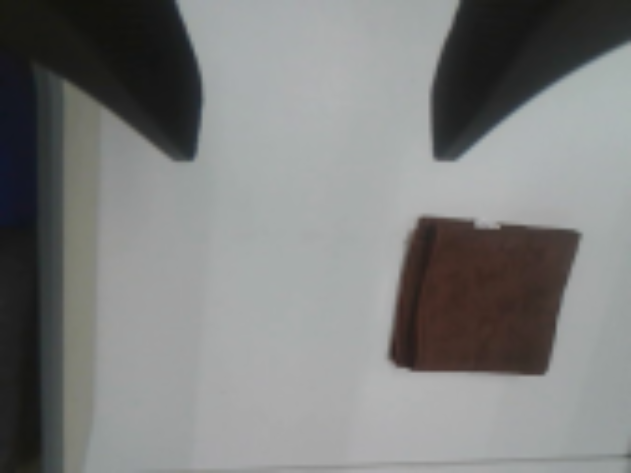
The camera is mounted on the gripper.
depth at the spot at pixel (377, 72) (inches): 16
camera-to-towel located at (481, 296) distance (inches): 19
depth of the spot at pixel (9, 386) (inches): 15
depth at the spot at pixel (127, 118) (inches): 4
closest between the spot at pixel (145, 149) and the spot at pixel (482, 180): spot at pixel (145, 149)
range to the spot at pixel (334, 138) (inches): 17
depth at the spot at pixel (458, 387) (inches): 21
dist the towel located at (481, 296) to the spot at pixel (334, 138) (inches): 8
